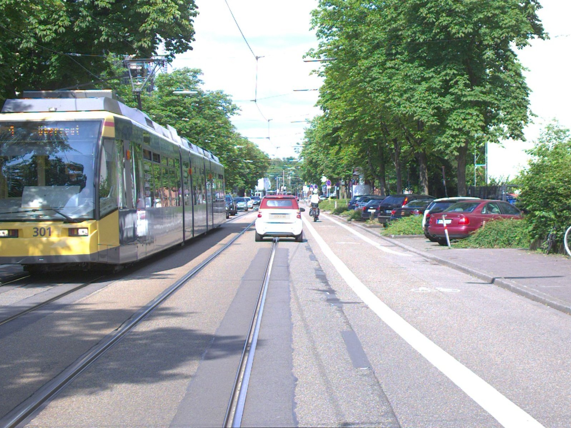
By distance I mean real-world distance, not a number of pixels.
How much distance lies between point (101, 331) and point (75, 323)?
3.43ft

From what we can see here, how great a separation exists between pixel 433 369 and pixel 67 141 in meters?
12.3

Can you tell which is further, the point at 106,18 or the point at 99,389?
the point at 106,18

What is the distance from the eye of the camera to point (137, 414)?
858cm

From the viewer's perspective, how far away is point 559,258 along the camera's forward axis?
27091 millimetres

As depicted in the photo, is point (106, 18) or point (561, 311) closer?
point (561, 311)

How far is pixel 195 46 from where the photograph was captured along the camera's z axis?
5190cm

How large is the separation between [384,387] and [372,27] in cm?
4238

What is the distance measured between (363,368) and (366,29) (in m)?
48.9

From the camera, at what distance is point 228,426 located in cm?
813

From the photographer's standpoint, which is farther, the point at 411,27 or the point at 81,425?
the point at 411,27

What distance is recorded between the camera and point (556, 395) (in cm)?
934

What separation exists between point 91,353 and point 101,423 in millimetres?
3674

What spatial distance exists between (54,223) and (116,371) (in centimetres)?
1083

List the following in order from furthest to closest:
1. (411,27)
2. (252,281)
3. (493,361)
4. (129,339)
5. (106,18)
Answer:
(411,27) > (106,18) > (252,281) > (129,339) > (493,361)

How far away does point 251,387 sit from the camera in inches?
394

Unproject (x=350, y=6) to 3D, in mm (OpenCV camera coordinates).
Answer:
(3164, -10084, 59762)

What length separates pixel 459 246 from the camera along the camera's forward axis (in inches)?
1335

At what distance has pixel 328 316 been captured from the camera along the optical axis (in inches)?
609

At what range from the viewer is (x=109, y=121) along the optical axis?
2167 centimetres

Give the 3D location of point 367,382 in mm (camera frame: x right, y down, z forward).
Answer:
(664, 1367, 9964)

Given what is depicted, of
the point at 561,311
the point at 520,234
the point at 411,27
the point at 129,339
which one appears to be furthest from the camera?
the point at 411,27

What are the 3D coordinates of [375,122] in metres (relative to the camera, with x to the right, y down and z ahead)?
(5.27, -5.32, 71.78)
